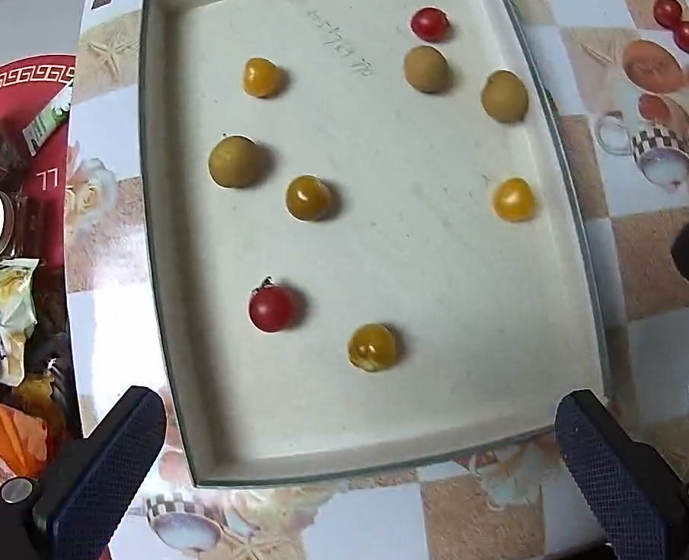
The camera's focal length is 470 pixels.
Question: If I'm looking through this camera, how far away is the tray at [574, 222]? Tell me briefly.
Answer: It's 20.9 cm away.

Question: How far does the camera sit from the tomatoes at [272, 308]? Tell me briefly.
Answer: Estimated at 22.2 cm.

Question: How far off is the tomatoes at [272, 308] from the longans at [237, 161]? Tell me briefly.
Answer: Looks like 7.5 cm.

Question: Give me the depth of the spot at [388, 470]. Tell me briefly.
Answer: Looks like 20.4 cm.

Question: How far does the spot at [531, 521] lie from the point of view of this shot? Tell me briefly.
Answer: Close to 22.2 cm.

